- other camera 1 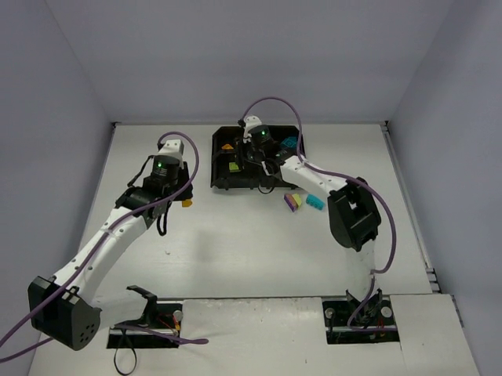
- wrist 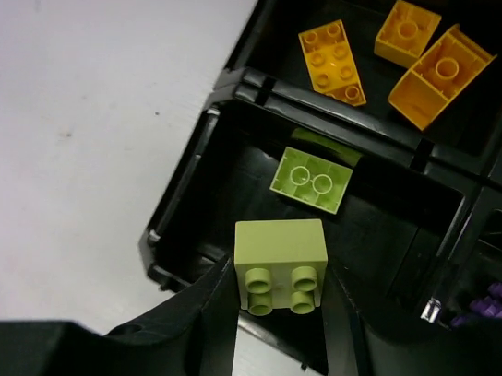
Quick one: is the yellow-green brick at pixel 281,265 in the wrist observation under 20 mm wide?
nope
